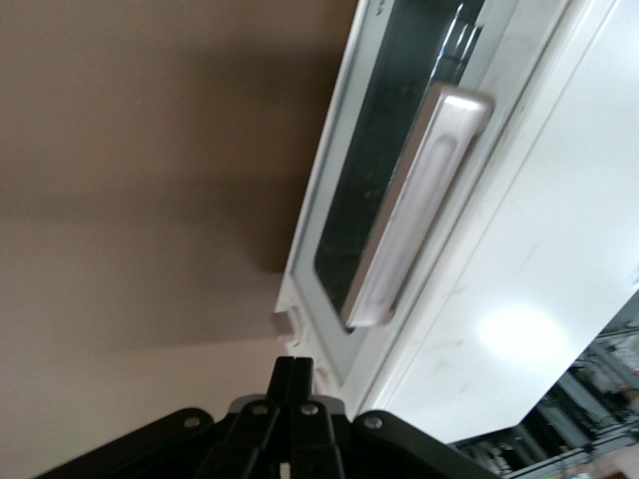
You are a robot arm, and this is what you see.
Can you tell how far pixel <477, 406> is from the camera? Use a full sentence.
In camera coordinates, pixel <477, 406> has a depth of 31 centimetres.

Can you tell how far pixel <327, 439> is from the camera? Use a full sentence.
In camera coordinates, pixel <327, 439> has a depth of 9 centimetres.

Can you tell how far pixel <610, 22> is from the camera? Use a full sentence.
In camera coordinates, pixel <610, 22> has a depth of 14 centimetres.

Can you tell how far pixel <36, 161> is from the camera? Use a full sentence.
In camera coordinates, pixel <36, 161> has a depth of 28 centimetres.

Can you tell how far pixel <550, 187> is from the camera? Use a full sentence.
In camera coordinates, pixel <550, 187> has a depth of 18 centimetres.

